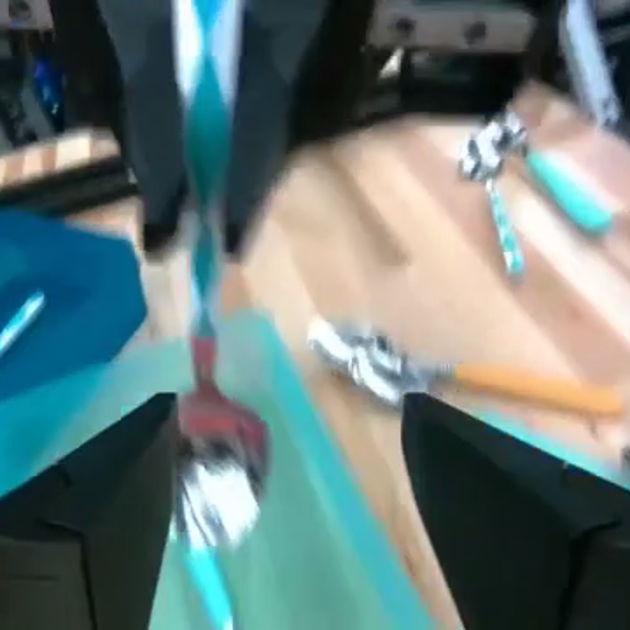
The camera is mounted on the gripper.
> Work out how far the gripper fingertips are from the teal-and-silver handle at pixel (576,203).
434mm
> Is the gap between the fingertips and the teal tray at pixel (315,576) smaller than 330mm? (yes/no)
yes
